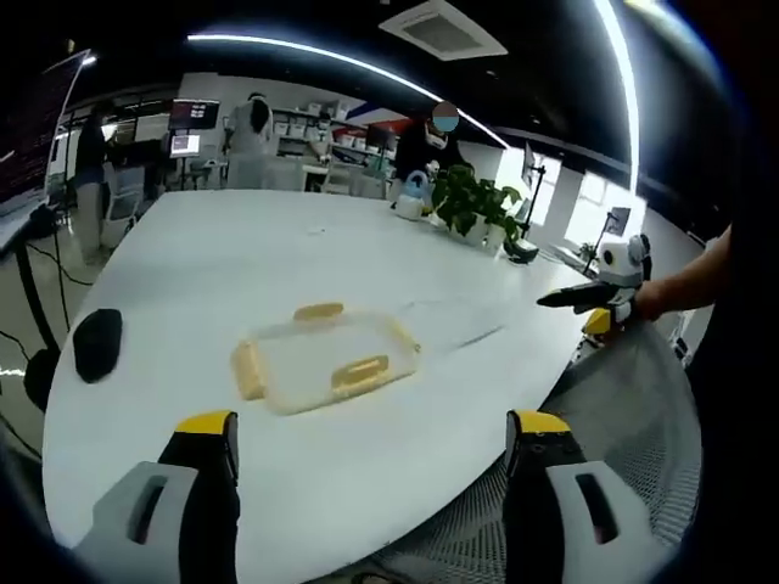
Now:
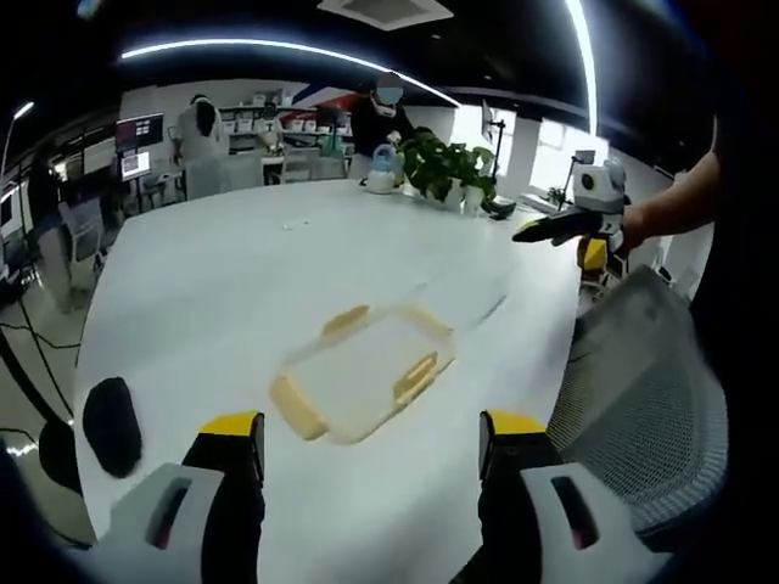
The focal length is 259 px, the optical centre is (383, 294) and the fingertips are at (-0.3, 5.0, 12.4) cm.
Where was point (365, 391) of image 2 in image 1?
[313, 376]
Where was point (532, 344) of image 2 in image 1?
[504, 382]
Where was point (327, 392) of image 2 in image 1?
[279, 367]
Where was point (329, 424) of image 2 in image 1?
[266, 391]
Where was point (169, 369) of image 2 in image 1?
[161, 318]
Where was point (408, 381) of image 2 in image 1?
[349, 374]
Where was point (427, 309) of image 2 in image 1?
[404, 323]
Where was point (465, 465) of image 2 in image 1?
[395, 467]
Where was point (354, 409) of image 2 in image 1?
[297, 387]
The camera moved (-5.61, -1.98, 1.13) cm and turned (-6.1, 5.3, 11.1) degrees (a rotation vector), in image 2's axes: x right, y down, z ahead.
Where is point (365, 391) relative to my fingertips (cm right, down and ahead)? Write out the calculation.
Match in image 1: (313, 376)
Lens distortion: small
Corrected for the turn = (313, 376) rotated by (6.1, -5.3, -11.1) degrees = (304, 362)
Parallax in x = 304 − 365 = -61 px
Pixels from centre = 304 − 383 = -79 px
Depth = (focal length × move right − pixels from centre × move ahead) / parallax = (259 × (-5.61) − (-79) × 1.13) / (-61) = (-1452.99 − (-89.27)) / (-61) = -1363.72 / (-61) = 22.4 cm
Right of the camera ≈ -1.6 cm
Down from the camera ≈ 8.8 cm
From the fingertips = (right, down, depth) − fingertips = (-1.6, 8.8, 22.4) − (-0.3, 5.0, 12.4) = (-1.3, 3.8, 10.0) cm
Between the fingers? no
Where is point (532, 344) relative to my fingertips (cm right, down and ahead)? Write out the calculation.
Match in image 1: (504, 382)
Lens distortion: too large to triangulate
Depth by eye ≈ 29.9 cm
Right of the camera ≈ 19.8 cm
Down from the camera ≈ 6.8 cm
From the fingertips = (right, down, depth) − fingertips = (19.8, 6.8, 29.9) − (-0.3, 5.0, 12.4) = (20.1, 1.8, 17.5) cm
Between the fingers? no
